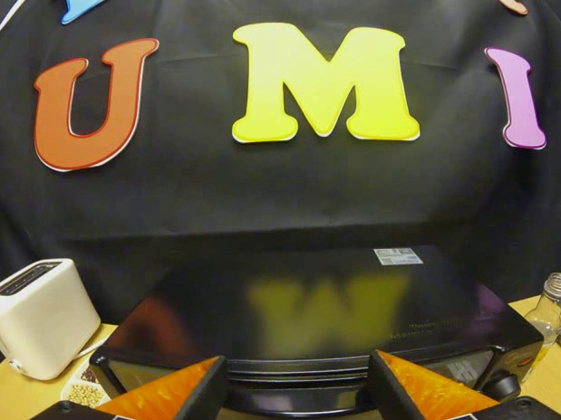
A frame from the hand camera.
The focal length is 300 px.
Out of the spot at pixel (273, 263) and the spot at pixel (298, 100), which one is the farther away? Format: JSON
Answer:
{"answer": "spot at pixel (298, 100)"}
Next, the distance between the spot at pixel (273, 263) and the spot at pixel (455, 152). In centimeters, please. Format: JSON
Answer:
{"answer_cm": 42.2}
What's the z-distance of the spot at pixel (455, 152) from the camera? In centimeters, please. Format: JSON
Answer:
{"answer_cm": 46.1}
